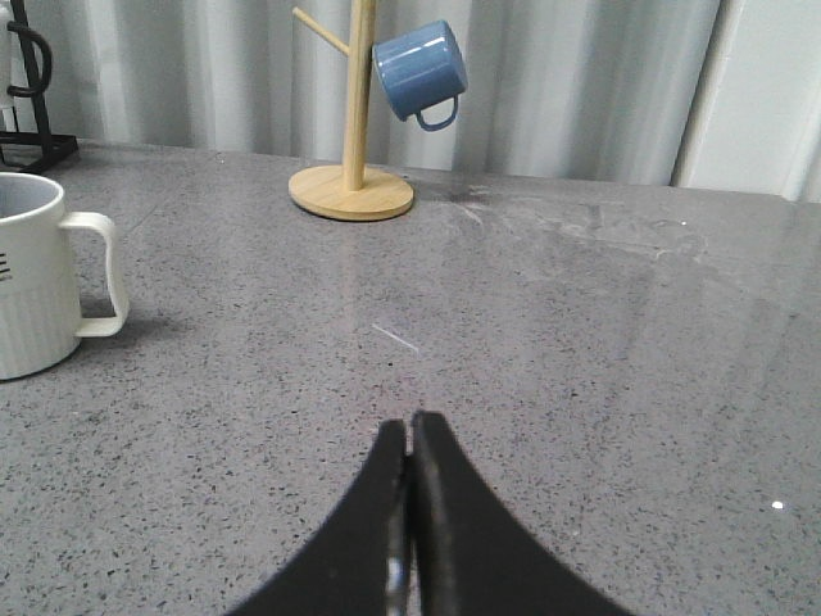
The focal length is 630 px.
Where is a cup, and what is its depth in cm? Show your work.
Pixel: (420, 64)
Endpoints: (387, 94), (464, 65)
Span in the image = sqrt((464 - 387)**2 + (94 - 65)**2) = 82 px
True span ~ 7.3 cm
Distance from the camera = focal length * true span / span in the image = 630 * 7.3 / 82 = 56.1 cm
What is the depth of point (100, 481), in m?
0.288
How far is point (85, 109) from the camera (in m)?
0.751
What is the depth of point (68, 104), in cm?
74.6
